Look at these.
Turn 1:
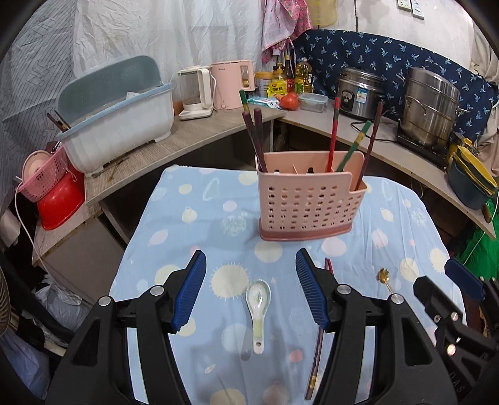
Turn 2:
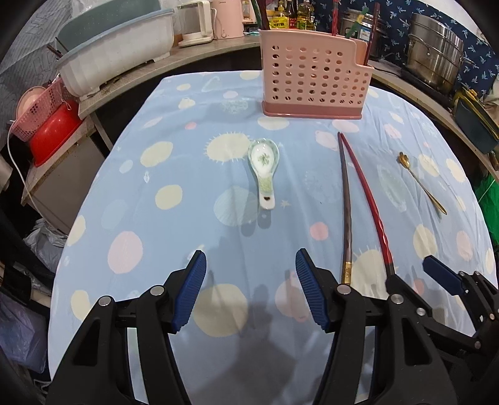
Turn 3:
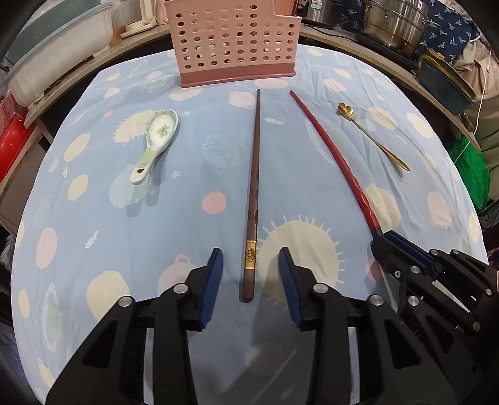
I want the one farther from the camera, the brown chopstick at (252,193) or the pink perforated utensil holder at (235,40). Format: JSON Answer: {"estimate": "pink perforated utensil holder"}
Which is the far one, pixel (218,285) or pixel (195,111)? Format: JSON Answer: {"estimate": "pixel (195,111)"}
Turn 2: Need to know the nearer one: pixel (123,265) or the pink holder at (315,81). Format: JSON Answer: {"estimate": "pixel (123,265)"}
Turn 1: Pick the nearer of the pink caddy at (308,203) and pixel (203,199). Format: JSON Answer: {"estimate": "pink caddy at (308,203)"}
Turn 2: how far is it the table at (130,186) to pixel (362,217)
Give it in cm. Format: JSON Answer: {"estimate_cm": 27.9}
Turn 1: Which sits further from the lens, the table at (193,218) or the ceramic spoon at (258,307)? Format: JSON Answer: {"estimate": "table"}
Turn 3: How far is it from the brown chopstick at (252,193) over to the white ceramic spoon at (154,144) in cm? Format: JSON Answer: {"estimate_cm": 11.5}
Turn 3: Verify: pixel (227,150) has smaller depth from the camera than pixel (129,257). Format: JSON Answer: {"estimate": false}
